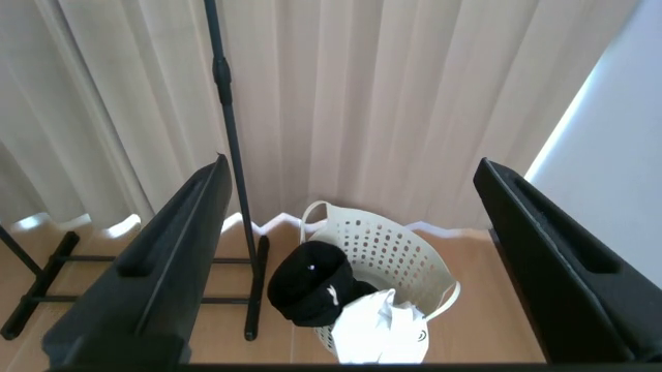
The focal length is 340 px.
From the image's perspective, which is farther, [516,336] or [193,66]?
[516,336]

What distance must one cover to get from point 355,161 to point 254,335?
0.653m

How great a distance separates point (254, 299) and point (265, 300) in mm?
44

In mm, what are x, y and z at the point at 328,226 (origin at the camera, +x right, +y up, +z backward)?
(-2, -125, -1052)

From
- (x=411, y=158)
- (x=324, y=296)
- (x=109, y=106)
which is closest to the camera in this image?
(x=324, y=296)

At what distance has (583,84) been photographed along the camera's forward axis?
95.7cm

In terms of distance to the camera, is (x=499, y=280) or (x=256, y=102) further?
(x=499, y=280)

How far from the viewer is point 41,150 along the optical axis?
1096 millimetres

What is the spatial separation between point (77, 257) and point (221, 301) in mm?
588

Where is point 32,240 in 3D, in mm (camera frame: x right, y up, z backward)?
(-1144, -206, -1279)

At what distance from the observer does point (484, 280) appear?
1305 millimetres

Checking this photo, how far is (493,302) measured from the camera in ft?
4.062

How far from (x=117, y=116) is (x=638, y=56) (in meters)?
1.395

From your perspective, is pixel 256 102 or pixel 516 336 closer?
pixel 256 102

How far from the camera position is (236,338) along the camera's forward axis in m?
1.071

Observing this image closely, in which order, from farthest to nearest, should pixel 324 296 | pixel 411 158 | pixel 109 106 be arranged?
pixel 411 158 > pixel 109 106 > pixel 324 296

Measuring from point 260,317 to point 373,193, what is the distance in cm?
59.1

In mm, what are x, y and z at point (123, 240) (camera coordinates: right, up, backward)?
(-813, -212, -1319)

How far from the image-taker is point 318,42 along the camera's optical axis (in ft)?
2.800

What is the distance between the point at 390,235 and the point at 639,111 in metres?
0.708

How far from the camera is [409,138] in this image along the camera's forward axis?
108.5 centimetres

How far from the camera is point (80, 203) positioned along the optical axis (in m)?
1.288

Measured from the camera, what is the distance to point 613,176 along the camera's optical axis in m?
0.875
